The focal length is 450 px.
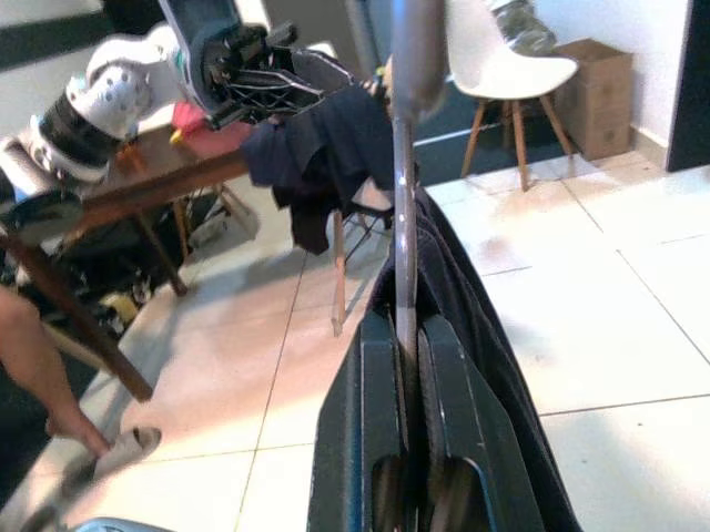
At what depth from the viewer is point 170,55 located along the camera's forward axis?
32.1cm

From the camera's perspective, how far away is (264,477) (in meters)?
1.02

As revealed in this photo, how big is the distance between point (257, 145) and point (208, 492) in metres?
0.81

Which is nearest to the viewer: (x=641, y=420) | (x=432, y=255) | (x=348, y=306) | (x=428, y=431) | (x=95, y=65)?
(x=428, y=431)

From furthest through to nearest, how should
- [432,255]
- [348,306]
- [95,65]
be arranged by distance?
[348,306], [95,65], [432,255]

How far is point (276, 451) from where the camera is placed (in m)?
1.06

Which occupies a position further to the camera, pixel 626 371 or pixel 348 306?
pixel 348 306

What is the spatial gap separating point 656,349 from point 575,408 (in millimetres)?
233

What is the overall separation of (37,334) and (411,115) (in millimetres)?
1267

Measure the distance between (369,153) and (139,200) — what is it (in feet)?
1.91

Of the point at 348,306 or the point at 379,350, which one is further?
the point at 348,306

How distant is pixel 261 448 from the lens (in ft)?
3.55

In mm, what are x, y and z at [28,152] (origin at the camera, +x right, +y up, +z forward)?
(-255, 85, 348)

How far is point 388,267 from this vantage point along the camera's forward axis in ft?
0.34

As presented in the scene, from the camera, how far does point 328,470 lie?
65 millimetres

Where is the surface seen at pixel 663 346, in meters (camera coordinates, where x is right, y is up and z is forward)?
(0.673, -0.187, 0.971)

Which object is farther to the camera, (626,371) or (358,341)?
(626,371)

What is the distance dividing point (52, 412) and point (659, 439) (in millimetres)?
1411

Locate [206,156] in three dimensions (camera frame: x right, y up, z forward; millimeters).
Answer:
(-362, 254, 1091)

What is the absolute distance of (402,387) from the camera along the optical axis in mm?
77

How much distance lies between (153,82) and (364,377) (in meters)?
0.34

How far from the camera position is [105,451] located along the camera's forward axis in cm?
122.3

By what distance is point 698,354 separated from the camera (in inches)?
37.02
